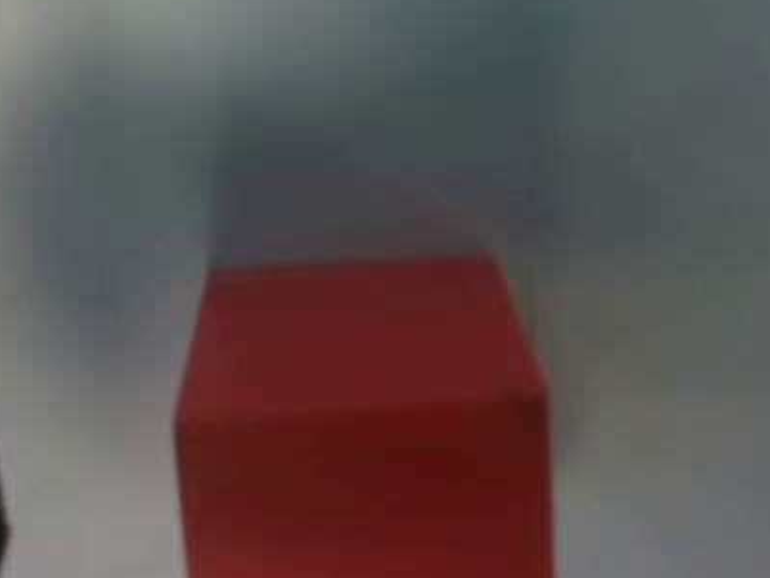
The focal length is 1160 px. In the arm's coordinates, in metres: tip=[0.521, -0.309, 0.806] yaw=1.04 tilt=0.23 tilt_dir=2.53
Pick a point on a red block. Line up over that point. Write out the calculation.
Red block: pixel (361, 414)
Spot straight below the gripper: (407, 383)
Error right in the image ≈ -0.004 m
Error up in the image ≈ -0.003 m
Image right, in the arm's axes = (cos(yaw), sin(yaw)) = (cos(1.04), sin(1.04)) = (0.506, 0.862)
Image up, in the arm's axes = (-sin(yaw), cos(yaw)) = (-0.862, 0.506)
Move = error right × image right + error up × image up = -0.004 × (0.506, 0.862) + (-0.003) × (-0.862, 0.506) = (0.001, -0.005) m
Goal = tip + move = (0.521, -0.309) + (0.001, -0.005) = (0.522, -0.314) m
Length of the move = √(0.001² + (-0.005)²) = 0.005 m
Lined up before the move (within 0.02 m)? 0.005 < 0.02, so yes
